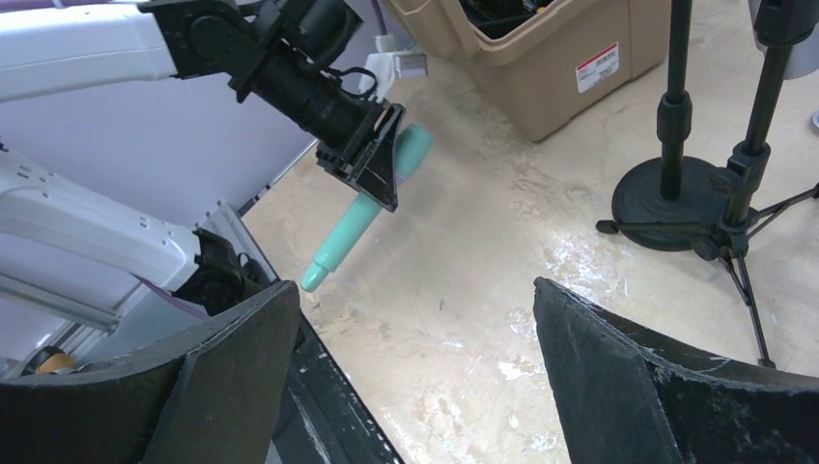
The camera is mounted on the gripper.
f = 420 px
1. In 3D, how far are the fingertips from the teal handle? (Unit: cm)
36.4 centimetres
2. The tan case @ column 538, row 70 left of the gripper?
No
